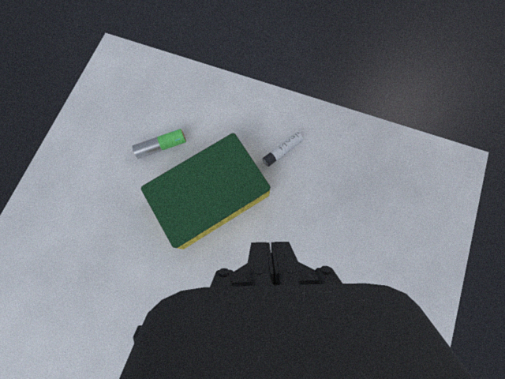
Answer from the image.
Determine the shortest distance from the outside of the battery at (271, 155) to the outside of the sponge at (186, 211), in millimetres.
11
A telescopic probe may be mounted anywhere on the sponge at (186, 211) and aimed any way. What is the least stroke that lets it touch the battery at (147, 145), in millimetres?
26
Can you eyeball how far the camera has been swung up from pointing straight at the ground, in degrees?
14
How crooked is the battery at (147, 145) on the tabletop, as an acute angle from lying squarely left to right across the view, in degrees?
20
